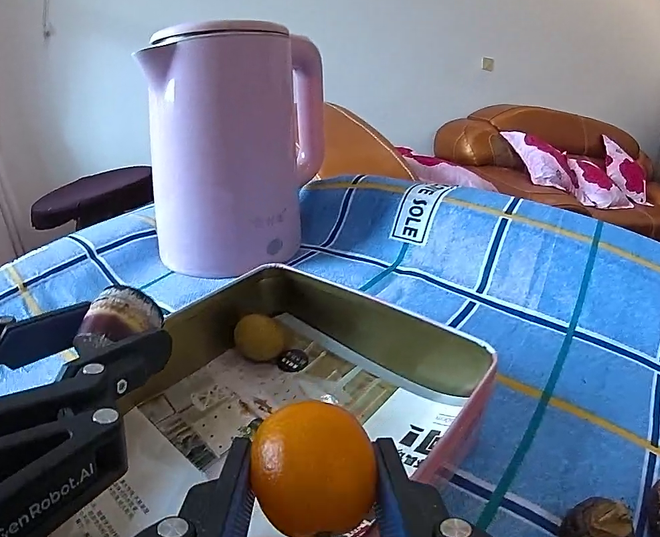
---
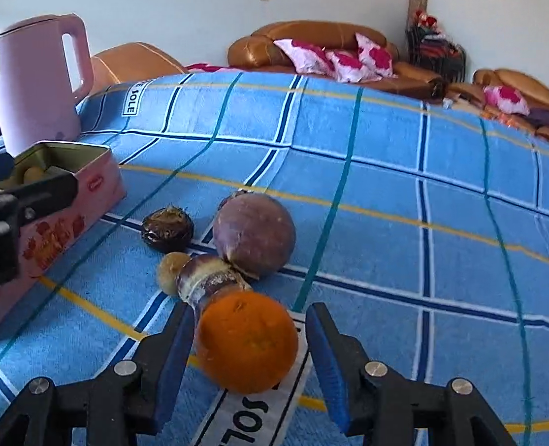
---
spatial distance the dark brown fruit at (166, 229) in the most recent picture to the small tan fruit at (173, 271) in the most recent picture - 4.1 cm
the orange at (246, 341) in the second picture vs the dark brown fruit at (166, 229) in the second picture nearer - the orange
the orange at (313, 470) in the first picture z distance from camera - 9.2 cm
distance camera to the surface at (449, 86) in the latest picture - 253.8 cm
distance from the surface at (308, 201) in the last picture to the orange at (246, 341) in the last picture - 15.5 cm
